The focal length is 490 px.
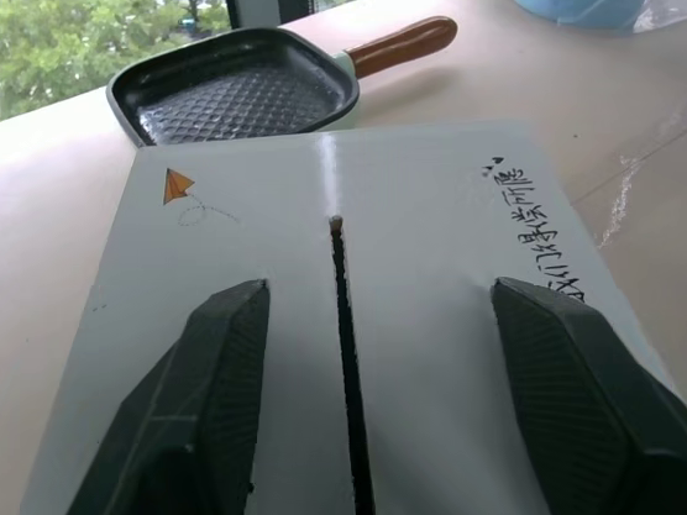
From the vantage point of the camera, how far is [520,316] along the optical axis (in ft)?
0.31

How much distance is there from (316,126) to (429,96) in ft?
0.40

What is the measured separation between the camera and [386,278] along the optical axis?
0.12 meters

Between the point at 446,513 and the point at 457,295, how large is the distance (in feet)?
0.15

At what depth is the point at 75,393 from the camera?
0.331 ft

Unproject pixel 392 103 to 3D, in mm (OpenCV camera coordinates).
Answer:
(40, -128, 404)

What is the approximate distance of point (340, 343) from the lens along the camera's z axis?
0.345ft

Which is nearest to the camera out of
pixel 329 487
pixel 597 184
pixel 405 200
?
pixel 329 487

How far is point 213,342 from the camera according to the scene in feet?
0.23

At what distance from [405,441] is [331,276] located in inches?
1.68

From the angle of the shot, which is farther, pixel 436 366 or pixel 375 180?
pixel 375 180

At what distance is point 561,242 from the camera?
0.12 metres

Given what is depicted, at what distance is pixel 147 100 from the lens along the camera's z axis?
410mm

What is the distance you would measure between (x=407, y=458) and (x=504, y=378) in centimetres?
2.6

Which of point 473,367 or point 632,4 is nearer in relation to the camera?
point 473,367

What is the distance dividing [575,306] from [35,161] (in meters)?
0.40

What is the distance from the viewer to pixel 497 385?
3.81 inches

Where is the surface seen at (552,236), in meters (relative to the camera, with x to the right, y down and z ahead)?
(0.054, -0.005, 0.125)

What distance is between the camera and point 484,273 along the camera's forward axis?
0.12 m

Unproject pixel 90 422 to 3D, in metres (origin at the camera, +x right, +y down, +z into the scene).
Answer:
(-0.051, 0.034, 0.095)

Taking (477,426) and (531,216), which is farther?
(531,216)

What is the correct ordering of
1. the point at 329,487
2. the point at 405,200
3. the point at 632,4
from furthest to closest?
the point at 632,4 > the point at 405,200 > the point at 329,487

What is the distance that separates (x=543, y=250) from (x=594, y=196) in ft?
0.79
